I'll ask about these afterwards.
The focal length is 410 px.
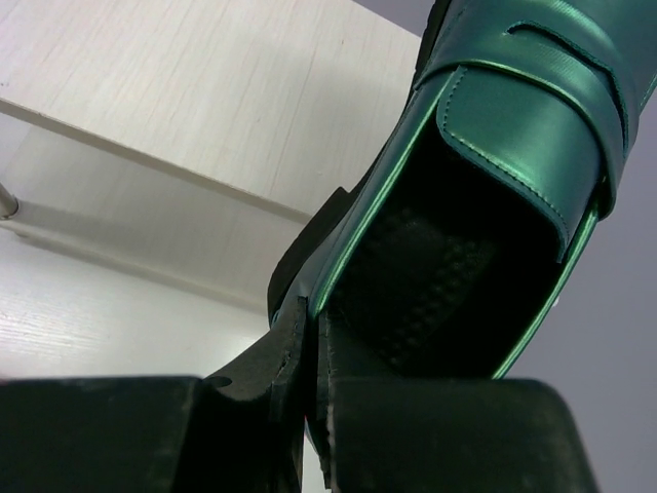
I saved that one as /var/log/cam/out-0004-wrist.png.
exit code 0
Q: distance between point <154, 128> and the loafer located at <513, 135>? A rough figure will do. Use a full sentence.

The distance separating point <154, 128> and the loafer located at <513, 135> is roughly 20 cm.

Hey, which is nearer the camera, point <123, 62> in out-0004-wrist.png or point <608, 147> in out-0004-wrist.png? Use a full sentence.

Between point <608, 147> in out-0004-wrist.png and point <123, 62> in out-0004-wrist.png, the nearer to the camera turns out to be point <608, 147> in out-0004-wrist.png.

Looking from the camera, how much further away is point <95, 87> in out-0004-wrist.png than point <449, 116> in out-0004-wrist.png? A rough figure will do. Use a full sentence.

Seen from the camera, point <95, 87> in out-0004-wrist.png lies further off than point <449, 116> in out-0004-wrist.png by about 11 cm.

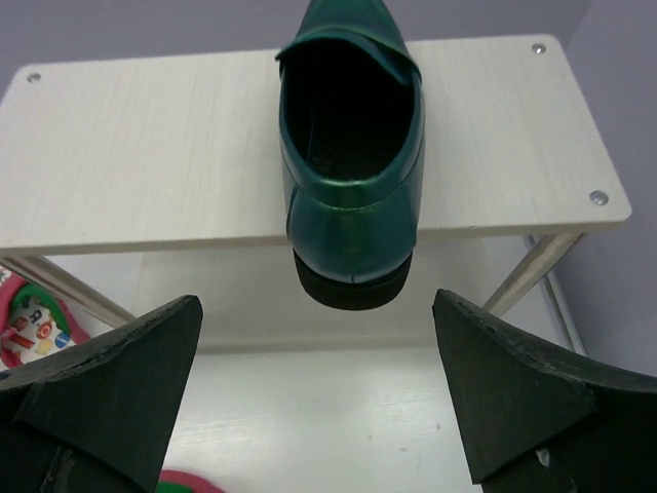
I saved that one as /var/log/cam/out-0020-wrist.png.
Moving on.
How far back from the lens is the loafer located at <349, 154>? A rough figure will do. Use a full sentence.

In camera coordinates, the loafer located at <349, 154> has a depth of 27 cm.

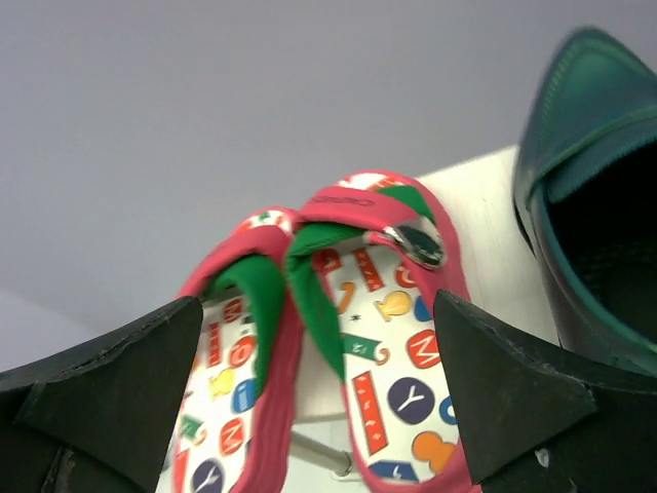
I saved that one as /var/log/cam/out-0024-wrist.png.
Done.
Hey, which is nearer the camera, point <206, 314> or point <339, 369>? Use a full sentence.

Of point <206, 314> and point <339, 369>, the camera is closer to point <339, 369>.

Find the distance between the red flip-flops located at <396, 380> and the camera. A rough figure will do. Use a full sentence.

The distance between the lens and the red flip-flops located at <396, 380> is 22 cm.

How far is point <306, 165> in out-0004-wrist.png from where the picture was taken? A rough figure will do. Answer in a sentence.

The camera's distance to point <306, 165> in out-0004-wrist.png comes out to 27 cm.

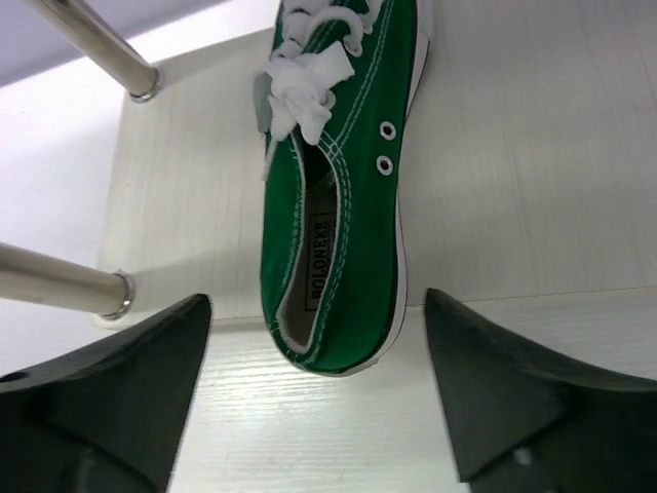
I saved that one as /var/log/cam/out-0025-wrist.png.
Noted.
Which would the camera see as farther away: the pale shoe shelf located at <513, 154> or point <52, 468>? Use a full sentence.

Checking the pale shoe shelf located at <513, 154> against point <52, 468>, the farther from the camera turns out to be the pale shoe shelf located at <513, 154>.

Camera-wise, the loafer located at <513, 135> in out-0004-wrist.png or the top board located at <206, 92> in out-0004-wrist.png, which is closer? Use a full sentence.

The nearer to the camera, of the loafer located at <513, 135> in out-0004-wrist.png and the top board located at <206, 92> in out-0004-wrist.png, is the loafer.

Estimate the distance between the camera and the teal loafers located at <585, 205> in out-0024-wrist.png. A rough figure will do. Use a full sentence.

The camera is separated from the teal loafers located at <585, 205> in out-0024-wrist.png by 23 cm.

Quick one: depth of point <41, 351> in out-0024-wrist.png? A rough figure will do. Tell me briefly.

The depth of point <41, 351> in out-0024-wrist.png is 76 cm.

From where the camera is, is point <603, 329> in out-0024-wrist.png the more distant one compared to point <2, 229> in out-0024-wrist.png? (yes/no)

No.

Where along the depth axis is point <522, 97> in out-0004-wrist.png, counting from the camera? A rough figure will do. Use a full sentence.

Relative to the camera, point <522, 97> in out-0004-wrist.png sits at a depth of 12 cm.

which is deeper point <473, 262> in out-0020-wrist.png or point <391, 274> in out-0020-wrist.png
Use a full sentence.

Between point <473, 262> in out-0020-wrist.png and point <391, 274> in out-0020-wrist.png, the one lying at greater depth is point <473, 262> in out-0020-wrist.png.

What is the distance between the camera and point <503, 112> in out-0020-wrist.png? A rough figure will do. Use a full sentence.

The z-distance from the camera to point <503, 112> in out-0020-wrist.png is 32 cm.

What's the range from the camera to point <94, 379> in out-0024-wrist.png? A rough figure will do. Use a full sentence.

The distance from the camera to point <94, 379> in out-0024-wrist.png is 8 cm.

